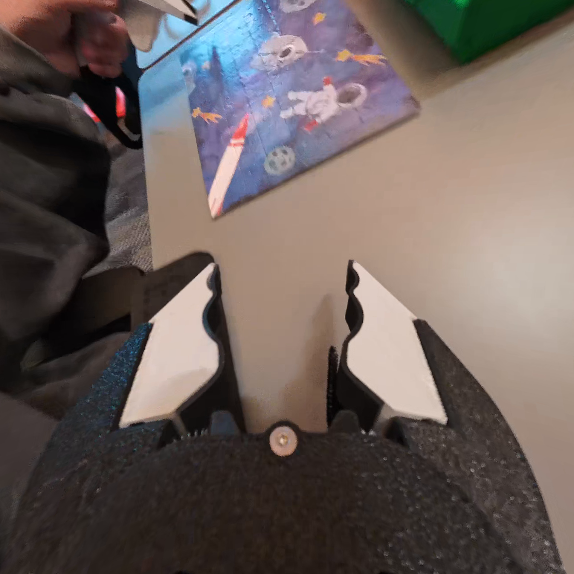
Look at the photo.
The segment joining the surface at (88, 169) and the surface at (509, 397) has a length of 48 cm.
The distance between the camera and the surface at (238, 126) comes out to 28 cm.
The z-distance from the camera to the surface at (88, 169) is 32 cm.
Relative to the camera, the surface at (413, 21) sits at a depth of 23 cm.
